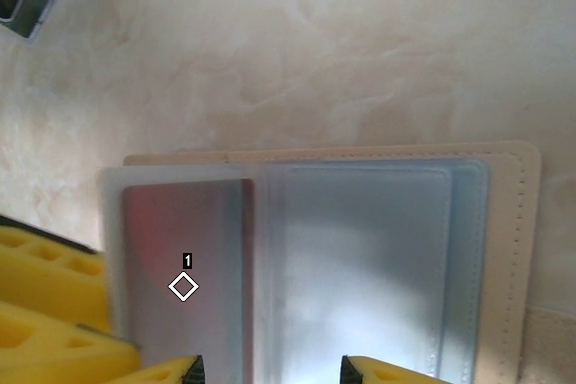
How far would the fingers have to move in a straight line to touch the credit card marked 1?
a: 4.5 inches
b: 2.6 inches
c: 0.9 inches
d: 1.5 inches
d: 1.5 inches
